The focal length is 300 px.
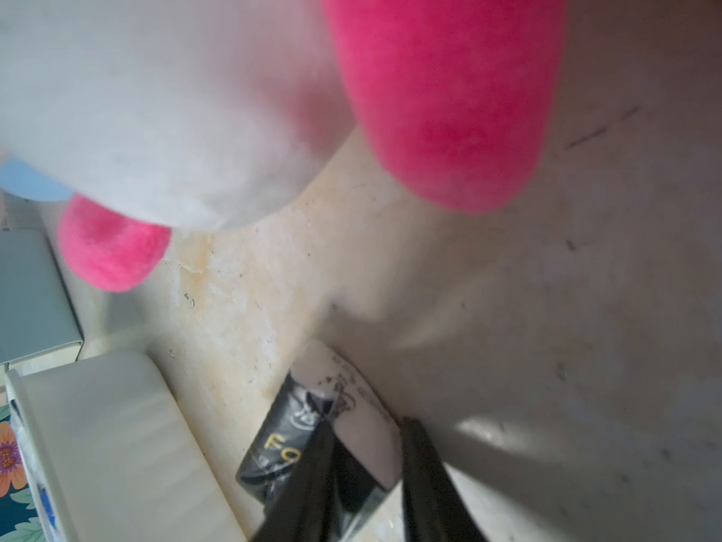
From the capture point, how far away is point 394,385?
98mm

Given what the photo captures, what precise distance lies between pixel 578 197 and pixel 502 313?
2.9 cm

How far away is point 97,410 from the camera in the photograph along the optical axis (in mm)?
168

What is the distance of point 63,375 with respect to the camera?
173 millimetres

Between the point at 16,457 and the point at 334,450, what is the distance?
2.454ft

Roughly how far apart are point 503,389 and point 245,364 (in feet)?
0.377

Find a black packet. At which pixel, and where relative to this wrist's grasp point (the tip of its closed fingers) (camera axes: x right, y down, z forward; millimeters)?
(282, 450), offset (-25, 6, 5)

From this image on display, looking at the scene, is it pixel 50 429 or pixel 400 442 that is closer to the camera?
pixel 400 442

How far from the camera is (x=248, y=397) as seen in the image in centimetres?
15.1

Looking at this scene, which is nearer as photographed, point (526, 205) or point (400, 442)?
point (526, 205)

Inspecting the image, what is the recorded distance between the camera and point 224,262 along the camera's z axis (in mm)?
140

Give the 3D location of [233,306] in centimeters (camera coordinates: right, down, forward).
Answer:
(-6.0, 1.6, 14.2)

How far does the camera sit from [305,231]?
10.7cm

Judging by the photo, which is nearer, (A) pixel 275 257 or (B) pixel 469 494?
(B) pixel 469 494

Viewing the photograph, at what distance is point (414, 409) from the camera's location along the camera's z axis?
95mm

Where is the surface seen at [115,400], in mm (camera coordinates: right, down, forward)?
(-145, 71, 177)

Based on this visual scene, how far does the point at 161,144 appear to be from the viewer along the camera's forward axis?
0.140 ft

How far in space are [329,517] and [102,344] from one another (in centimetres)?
31.1
